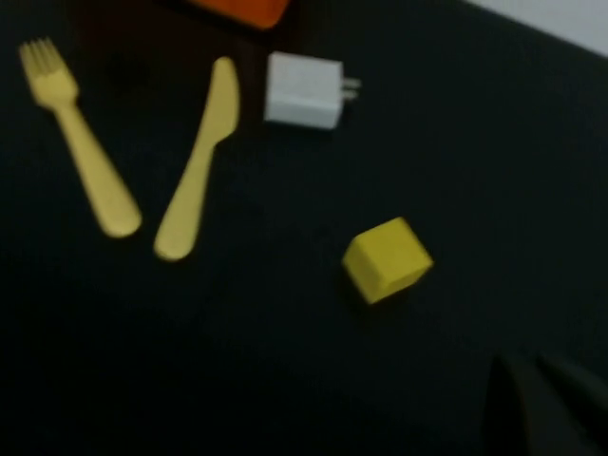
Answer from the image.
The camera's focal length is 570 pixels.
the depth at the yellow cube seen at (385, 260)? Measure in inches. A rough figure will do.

14 in

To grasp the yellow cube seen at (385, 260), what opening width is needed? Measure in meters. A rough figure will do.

0.05 m

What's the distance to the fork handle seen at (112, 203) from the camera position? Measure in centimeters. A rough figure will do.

36 cm

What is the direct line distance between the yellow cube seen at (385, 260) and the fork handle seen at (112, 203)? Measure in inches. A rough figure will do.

7 in

